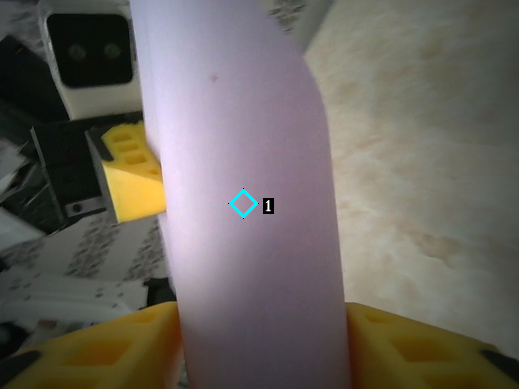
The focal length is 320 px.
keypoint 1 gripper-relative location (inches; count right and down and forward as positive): (-0.2, -1.6, -0.2)
